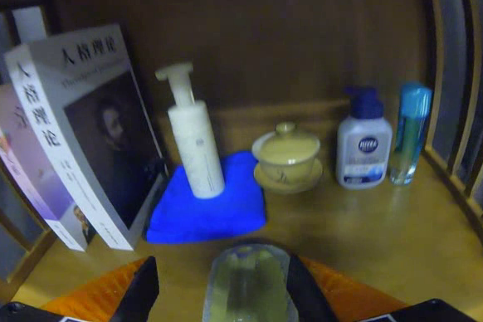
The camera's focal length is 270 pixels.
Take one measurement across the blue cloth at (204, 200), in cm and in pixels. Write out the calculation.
True span ~ 12.7 cm
Edges: (153, 211), (260, 189)
Span in the image = sqrt((260 - 153)**2 + (211 - 189)**2) = 109 px
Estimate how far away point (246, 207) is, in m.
0.288
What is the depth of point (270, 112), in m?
0.358
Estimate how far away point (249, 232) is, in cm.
27.9
